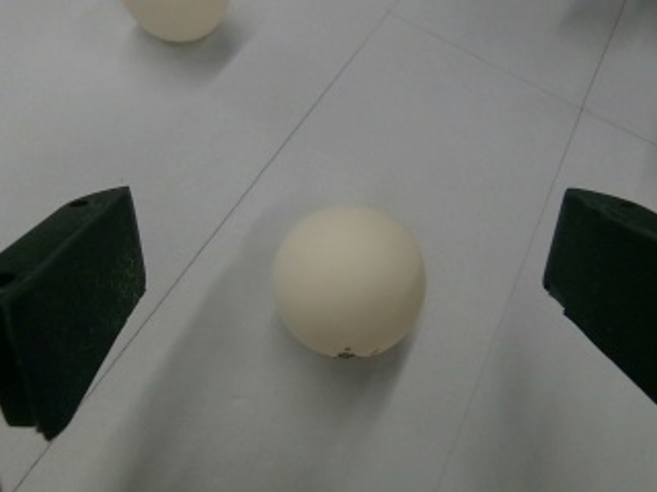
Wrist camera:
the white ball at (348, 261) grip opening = 37 millimeters
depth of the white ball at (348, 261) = 102 millimeters
